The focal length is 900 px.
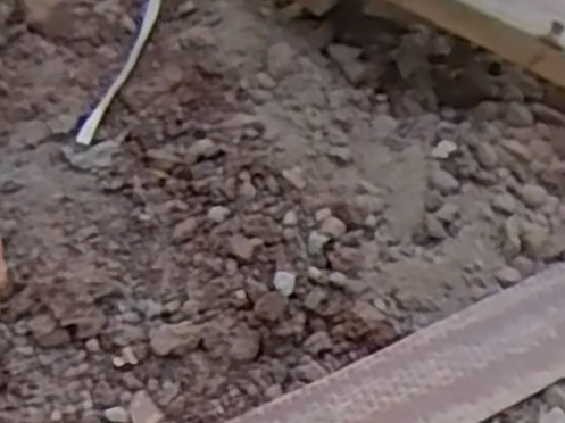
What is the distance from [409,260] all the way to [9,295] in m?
0.366

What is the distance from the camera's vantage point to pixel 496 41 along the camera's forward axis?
3.006 feet

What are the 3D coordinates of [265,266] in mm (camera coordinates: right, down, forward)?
(-15, 50, 797)

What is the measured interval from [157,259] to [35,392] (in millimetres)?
160

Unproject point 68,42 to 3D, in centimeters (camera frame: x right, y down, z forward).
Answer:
(-20.4, -16.0, 89.0)

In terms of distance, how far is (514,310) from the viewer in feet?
2.684

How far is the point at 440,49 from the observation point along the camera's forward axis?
1060mm

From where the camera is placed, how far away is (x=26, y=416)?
705mm

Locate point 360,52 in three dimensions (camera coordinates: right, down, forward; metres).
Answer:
(0.088, -0.173, 1.009)

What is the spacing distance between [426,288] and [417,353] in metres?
0.082

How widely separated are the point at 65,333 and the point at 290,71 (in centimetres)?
37.4

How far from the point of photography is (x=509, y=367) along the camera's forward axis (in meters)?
0.783

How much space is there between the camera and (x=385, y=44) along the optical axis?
3.417 ft

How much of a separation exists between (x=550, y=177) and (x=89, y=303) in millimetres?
490

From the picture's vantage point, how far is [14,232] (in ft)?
2.573

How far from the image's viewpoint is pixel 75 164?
0.830 meters

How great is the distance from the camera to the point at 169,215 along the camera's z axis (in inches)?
32.59
